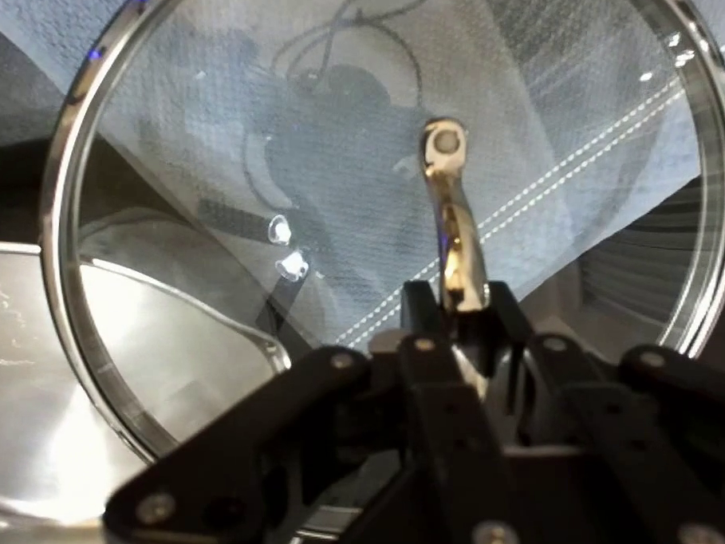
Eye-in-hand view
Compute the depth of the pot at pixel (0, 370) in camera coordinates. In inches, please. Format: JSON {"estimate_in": 13.6}
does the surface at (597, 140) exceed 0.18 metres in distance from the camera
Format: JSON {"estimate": true}
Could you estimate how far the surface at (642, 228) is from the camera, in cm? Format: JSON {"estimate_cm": 38.6}
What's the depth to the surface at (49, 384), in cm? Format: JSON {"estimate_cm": 35.5}
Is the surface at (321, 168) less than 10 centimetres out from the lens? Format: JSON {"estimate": false}
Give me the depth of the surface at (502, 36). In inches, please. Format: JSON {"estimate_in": 12.6}
